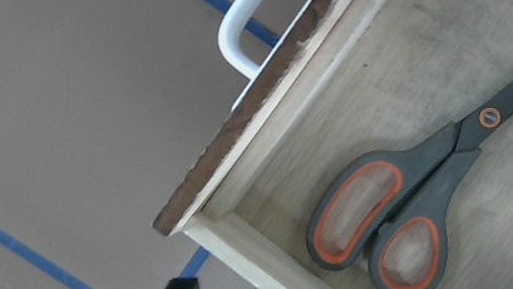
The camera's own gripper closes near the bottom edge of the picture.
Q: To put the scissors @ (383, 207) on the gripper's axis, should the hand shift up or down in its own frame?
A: Down.
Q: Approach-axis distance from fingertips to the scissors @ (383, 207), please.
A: About 14.9 cm.
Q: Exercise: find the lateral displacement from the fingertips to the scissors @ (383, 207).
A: Right: 1.6 cm.
